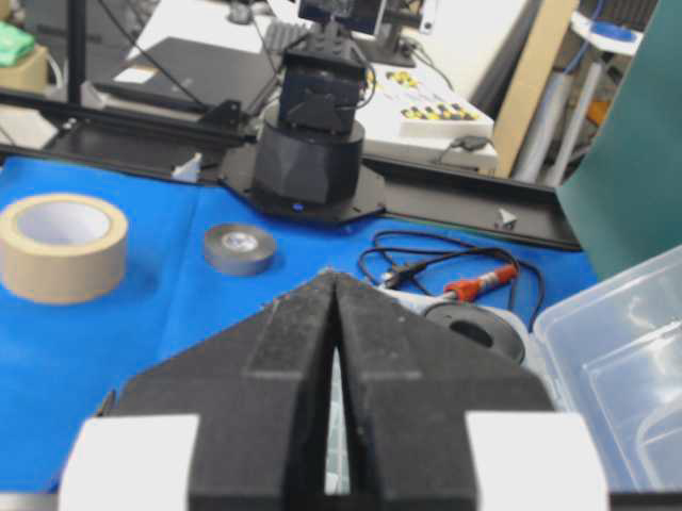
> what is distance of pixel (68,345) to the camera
about 54.2 cm
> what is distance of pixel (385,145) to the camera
about 113.7 cm
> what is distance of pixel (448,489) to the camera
about 7.5 cm
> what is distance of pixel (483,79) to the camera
about 259.4 cm
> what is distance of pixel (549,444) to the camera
about 8.1 cm
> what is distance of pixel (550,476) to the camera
about 7.8 cm
